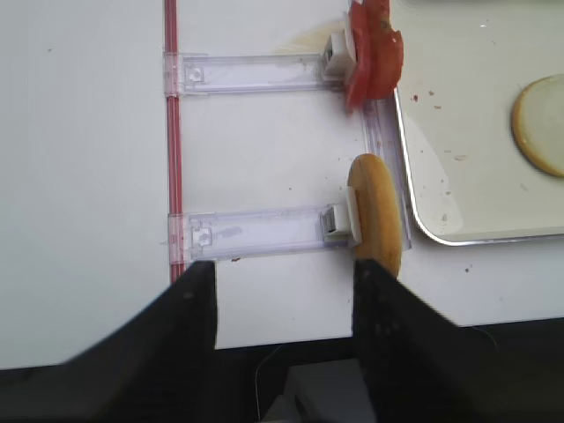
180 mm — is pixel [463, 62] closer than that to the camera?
No
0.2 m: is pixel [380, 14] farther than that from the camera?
Yes
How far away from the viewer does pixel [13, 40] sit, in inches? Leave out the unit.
14.4
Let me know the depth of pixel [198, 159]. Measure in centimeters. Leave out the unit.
35.3
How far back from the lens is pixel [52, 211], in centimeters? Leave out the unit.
33.5
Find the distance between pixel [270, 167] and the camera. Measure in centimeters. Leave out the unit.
35.7
